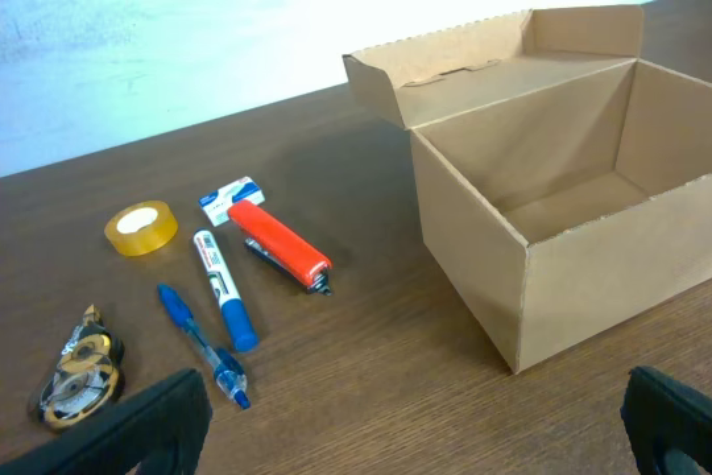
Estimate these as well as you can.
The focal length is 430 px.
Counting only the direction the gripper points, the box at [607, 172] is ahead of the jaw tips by 30 centimetres.
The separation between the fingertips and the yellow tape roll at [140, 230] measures 37 centimetres.
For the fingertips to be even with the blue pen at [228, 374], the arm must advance 13 centimetres.
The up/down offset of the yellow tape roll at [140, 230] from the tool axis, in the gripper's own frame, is 8 centimetres down.
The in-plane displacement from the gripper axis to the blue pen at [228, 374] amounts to 12 centimetres to the left and 12 centimetres down.
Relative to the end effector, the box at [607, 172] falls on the right.
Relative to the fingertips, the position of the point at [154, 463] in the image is lower.
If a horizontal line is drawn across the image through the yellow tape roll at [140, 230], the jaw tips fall below it.
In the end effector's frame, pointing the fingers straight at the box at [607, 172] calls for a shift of 17 centimetres to the right and 4 centimetres down.
